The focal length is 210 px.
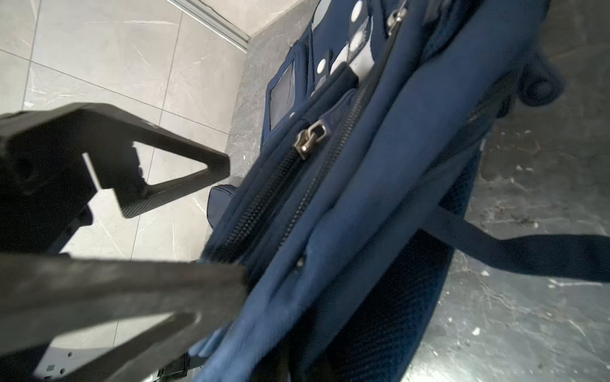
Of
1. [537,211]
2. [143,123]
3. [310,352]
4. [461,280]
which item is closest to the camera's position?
[310,352]

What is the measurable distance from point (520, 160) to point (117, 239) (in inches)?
32.81

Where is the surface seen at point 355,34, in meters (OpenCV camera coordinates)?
(0.045, -0.109, 0.160)

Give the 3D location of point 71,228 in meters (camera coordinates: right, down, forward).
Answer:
(-0.113, 0.017, 0.107)

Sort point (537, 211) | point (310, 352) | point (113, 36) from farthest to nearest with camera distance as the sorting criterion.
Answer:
point (113, 36) → point (537, 211) → point (310, 352)

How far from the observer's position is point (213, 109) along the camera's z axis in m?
0.689

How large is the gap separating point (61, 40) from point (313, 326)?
2.511 ft

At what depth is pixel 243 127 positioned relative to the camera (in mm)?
606

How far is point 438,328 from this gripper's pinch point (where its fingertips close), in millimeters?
179

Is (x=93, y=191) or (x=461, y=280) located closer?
(x=93, y=191)

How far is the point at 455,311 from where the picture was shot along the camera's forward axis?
0.622 ft

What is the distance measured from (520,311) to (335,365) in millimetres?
171

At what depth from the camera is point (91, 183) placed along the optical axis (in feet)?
0.393

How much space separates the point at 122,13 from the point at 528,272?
852 millimetres

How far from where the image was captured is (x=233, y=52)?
2.268 ft

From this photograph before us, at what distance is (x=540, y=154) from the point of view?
16.5 cm

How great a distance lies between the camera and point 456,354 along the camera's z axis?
0.184 meters

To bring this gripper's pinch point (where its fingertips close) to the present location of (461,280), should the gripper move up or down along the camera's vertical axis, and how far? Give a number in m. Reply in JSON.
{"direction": "down", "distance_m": 0.024}

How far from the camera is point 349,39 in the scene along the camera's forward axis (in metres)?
0.169

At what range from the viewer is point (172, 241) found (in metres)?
0.696

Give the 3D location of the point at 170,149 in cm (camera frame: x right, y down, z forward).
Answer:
(-7.2, -2.2, 12.2)

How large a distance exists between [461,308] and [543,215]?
0.092 metres

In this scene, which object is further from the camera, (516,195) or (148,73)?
(148,73)

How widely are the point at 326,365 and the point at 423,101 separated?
0.083 meters

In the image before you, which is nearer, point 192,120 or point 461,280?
point 461,280

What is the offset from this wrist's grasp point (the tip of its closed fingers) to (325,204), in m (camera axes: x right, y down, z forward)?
(0.009, -0.046, -0.020)

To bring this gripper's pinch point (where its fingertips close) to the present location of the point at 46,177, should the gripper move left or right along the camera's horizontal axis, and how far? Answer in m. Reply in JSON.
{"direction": "left", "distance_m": 0.108}
